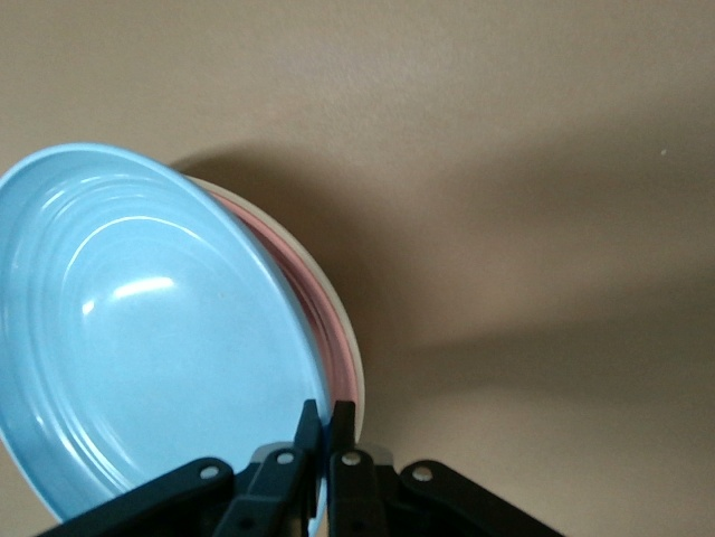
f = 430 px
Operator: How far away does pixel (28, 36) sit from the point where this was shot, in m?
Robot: It's about 0.226 m away.
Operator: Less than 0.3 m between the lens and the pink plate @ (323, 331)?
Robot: Yes
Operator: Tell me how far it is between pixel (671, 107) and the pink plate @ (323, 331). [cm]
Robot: The distance is about 15.6 cm.
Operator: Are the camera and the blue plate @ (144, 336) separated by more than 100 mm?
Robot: Yes
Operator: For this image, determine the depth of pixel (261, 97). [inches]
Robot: That's 7.8 in.
